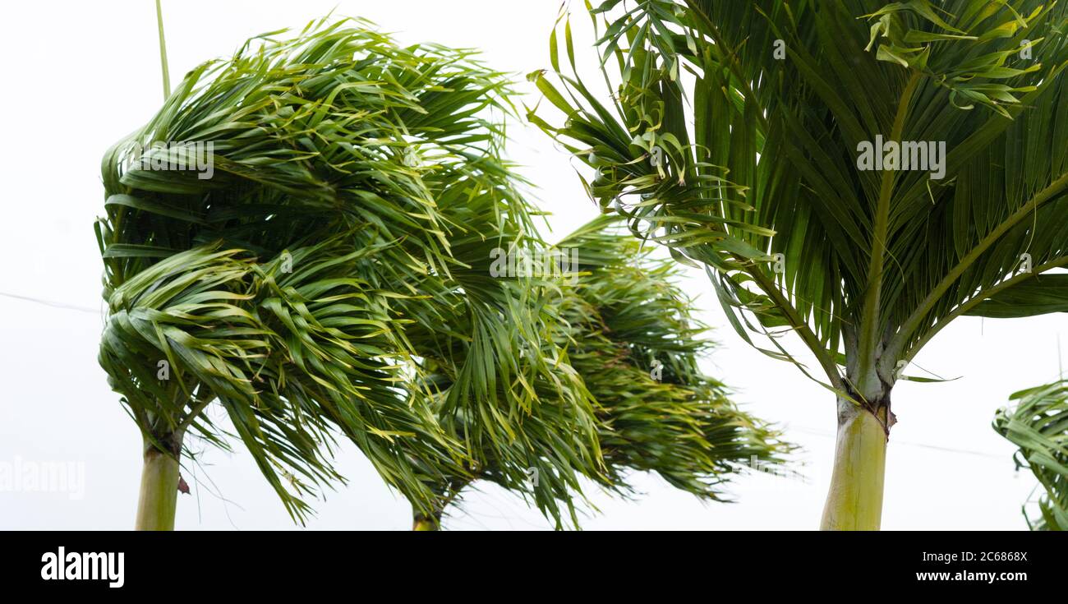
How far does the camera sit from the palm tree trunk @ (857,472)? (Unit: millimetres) approx. 4650 millimetres
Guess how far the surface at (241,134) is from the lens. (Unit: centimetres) approx. 594.9 centimetres
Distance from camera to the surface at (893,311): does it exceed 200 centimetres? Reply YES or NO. YES
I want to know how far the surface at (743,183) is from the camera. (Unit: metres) approx. 4.854 metres
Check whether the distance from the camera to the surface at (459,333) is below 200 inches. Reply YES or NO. NO
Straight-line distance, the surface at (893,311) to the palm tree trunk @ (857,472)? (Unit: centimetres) approx. 66.7 centimetres
